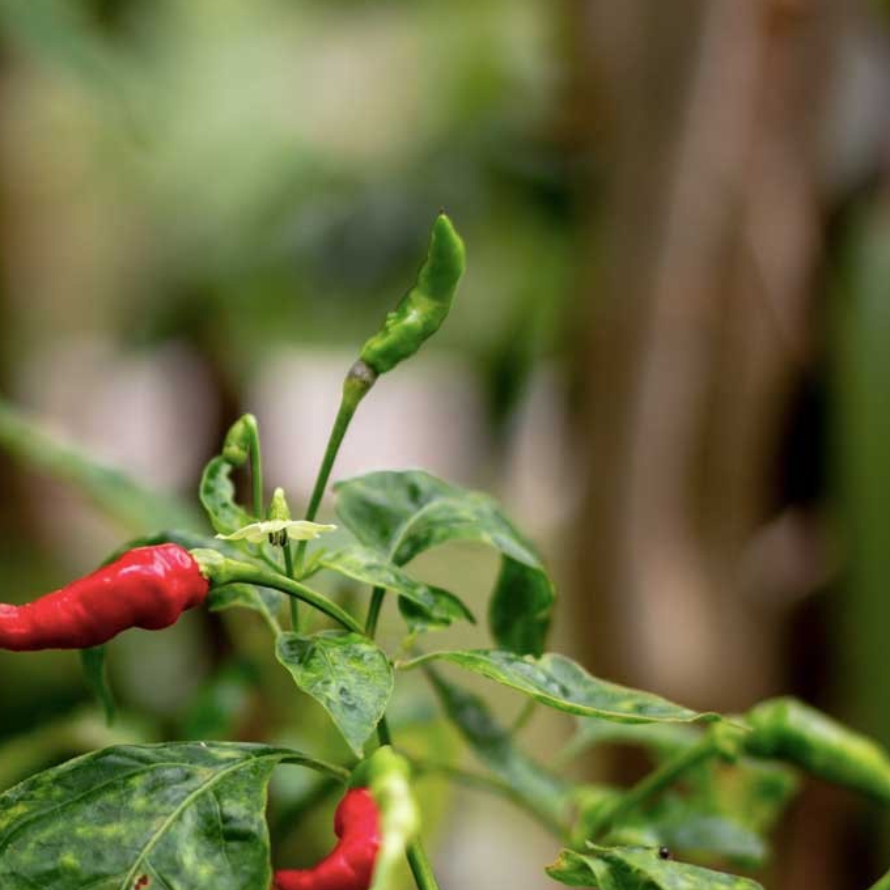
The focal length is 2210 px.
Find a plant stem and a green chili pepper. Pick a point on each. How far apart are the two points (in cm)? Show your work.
Plant stem: at (340, 429), depth ≈ 23.5 cm
Green chili pepper: at (827, 750), depth ≈ 26.0 cm
Gap across the image ≈ 6.9 cm
Depth gap = 26.0 − 23.5 = 2.5 cm
Distance = √(gap across the image² + depth gap²) = √(6.9² + 2.5²) = 7.3 cm
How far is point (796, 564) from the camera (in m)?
0.65
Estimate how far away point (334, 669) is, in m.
0.22
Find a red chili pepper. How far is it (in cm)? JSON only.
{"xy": [90, 605], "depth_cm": 23.3}
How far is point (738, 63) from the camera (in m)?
0.59
